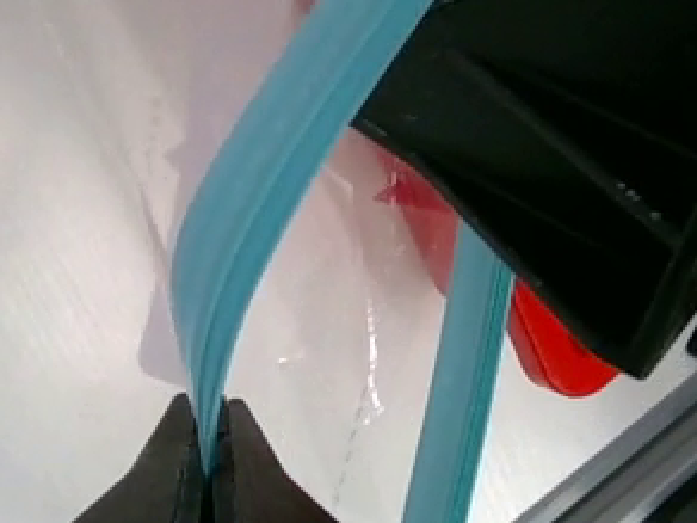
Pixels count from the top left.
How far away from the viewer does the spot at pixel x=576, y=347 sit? 31.2 cm
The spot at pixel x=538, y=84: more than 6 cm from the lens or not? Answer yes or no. Yes
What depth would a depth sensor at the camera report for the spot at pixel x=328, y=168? 33.7 cm
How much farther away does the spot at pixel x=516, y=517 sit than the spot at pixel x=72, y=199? 14.2 cm
